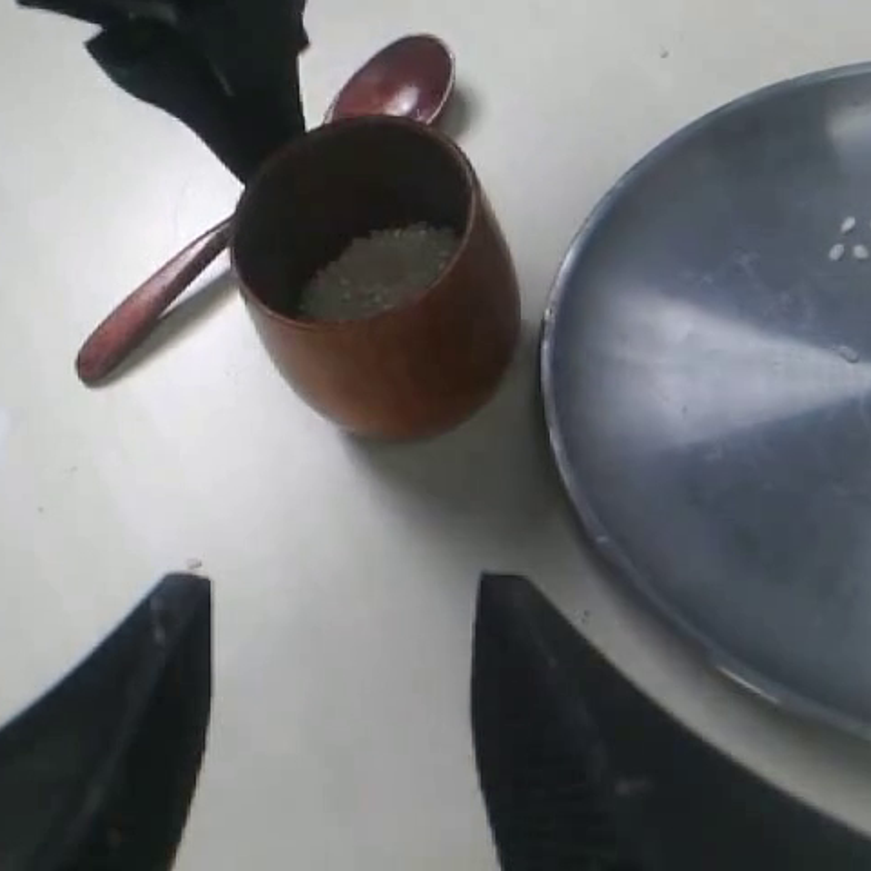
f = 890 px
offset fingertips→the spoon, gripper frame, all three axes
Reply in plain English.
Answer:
I'd say 25 mm to the right, 66 mm up and 253 mm forward.
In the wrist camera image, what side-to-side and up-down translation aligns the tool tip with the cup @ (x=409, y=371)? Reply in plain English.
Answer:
Roughly 16 mm to the right and 1 mm up.
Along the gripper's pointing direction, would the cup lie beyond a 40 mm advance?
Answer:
yes
